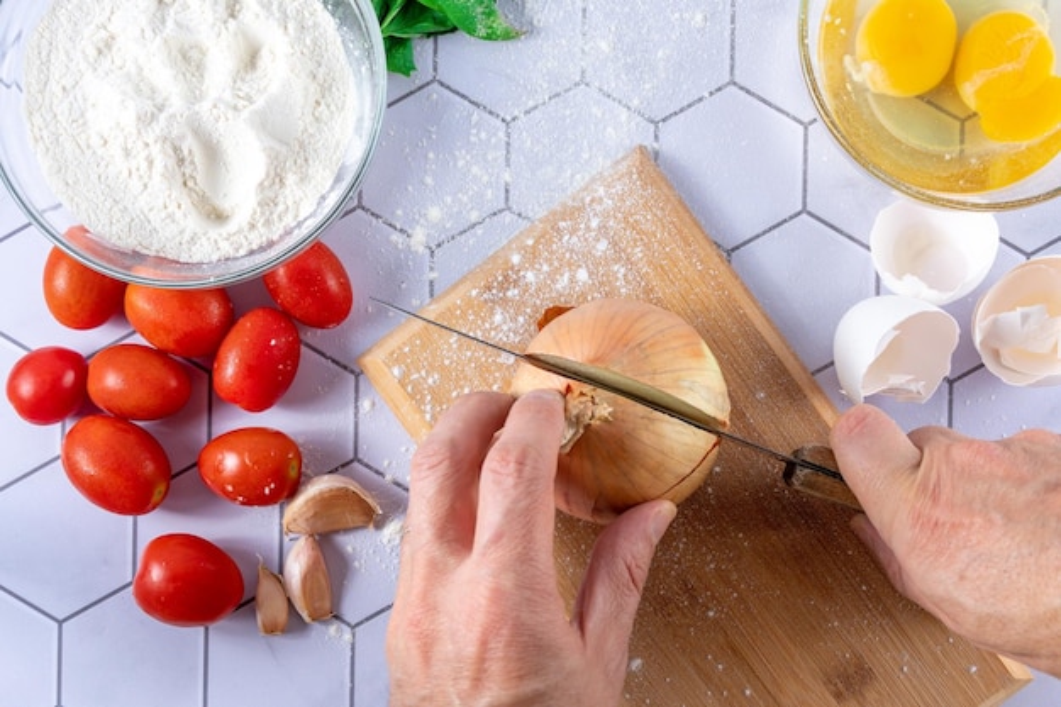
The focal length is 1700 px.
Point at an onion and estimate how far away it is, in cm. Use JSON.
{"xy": [622, 426], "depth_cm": 57.3}
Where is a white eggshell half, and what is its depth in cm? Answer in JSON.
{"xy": [933, 250], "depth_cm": 66.5}
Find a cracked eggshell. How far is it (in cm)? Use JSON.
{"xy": [894, 348], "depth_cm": 64.3}
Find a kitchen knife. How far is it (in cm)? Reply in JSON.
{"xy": [797, 463], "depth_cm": 59.1}
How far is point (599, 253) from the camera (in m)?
0.654
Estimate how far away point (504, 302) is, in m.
0.653
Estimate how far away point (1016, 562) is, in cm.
54.1
